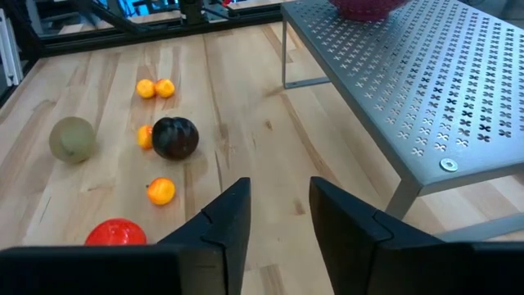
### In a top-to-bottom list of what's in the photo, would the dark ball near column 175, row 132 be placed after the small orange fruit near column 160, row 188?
no

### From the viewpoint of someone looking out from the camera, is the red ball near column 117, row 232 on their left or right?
left

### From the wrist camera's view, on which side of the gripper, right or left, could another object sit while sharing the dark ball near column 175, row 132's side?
left

